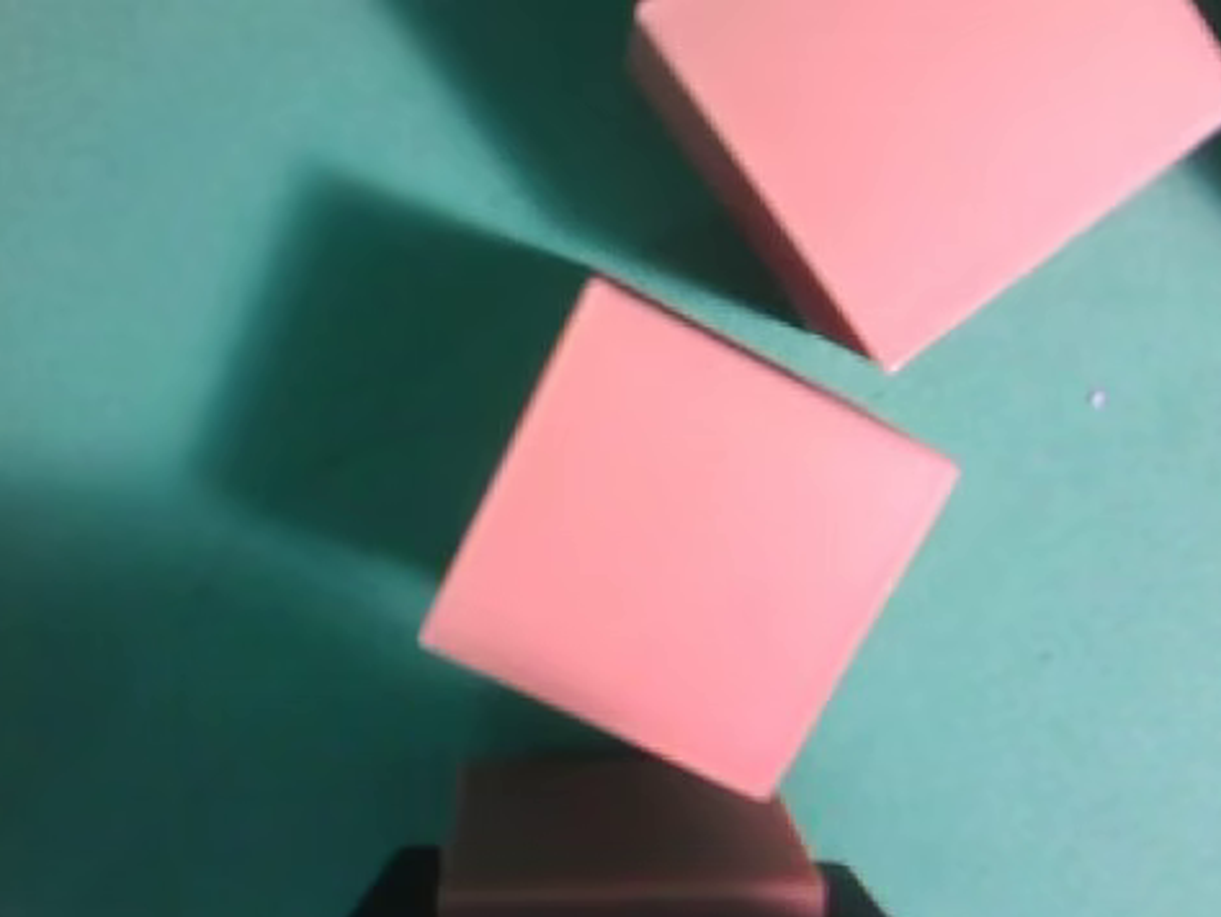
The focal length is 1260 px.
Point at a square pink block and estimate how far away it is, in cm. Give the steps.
Position in the image: (686, 547)
Endpoints: (599, 725), (777, 368)
Span in pixels = sqrt((777 - 599)**2 + (725 - 368)**2) = 399 px
True span ~ 3.0 cm
Distance from the camera = focal length * true span / span in pixels = 1260 * 3.0 / 399 = 9.5 cm
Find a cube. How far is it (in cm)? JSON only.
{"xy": [629, 907], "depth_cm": 9.8}
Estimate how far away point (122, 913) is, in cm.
13.2
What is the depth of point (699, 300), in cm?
11.8
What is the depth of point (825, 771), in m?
0.13
